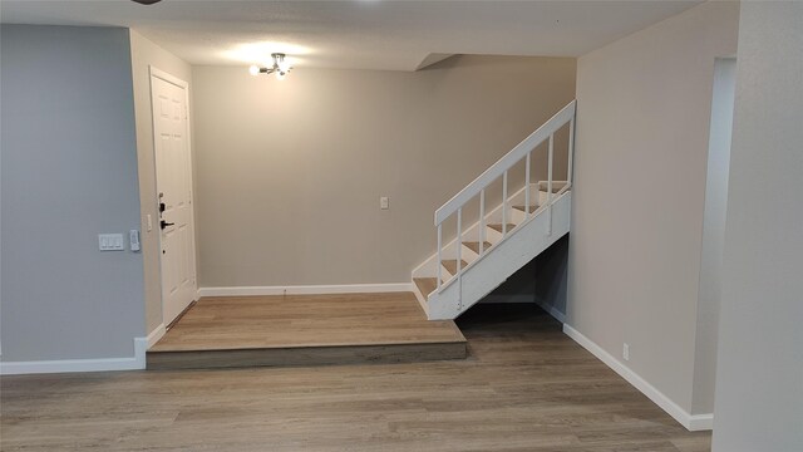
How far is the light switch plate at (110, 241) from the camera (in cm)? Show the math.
Edge pixels: (98, 242), (124, 242)
Real size ≈ 18.9 cm
Size in the image = 124 - 98 = 26 px
Focal length ≈ 500 px
Depth = focal length · real size / size in the image = 500 · 18.9 / 26 = 363.5 cm
